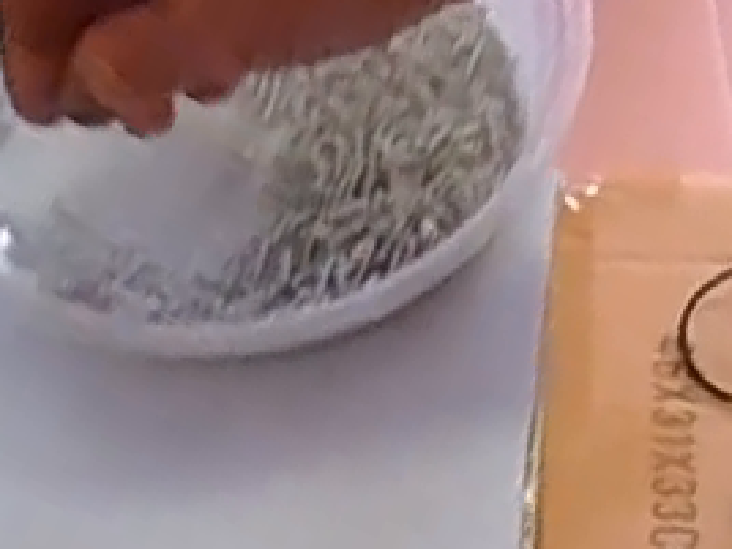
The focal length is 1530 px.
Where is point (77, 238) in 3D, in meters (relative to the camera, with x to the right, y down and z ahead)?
(-0.075, -0.009, 0.429)

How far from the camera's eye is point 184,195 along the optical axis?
1.420 ft

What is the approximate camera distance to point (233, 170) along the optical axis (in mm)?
433

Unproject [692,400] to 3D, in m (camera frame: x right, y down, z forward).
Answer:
(0.142, 0.054, 0.653)

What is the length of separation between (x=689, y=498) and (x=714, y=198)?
0.151 m

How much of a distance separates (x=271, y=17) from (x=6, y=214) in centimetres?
13.4

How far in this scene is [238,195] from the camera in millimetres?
430

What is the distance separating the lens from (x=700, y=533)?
0.622 meters

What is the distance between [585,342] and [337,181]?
0.910 feet

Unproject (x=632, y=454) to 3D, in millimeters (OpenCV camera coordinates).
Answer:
(114, 77, 646)

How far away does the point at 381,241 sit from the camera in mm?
409

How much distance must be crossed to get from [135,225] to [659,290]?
0.320m

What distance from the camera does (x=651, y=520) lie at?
0.628 meters

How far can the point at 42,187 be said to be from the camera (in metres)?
0.436

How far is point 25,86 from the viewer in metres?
0.371

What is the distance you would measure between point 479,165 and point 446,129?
1.5cm

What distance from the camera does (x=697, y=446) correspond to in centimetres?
64.2

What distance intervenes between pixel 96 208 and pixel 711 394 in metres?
0.320
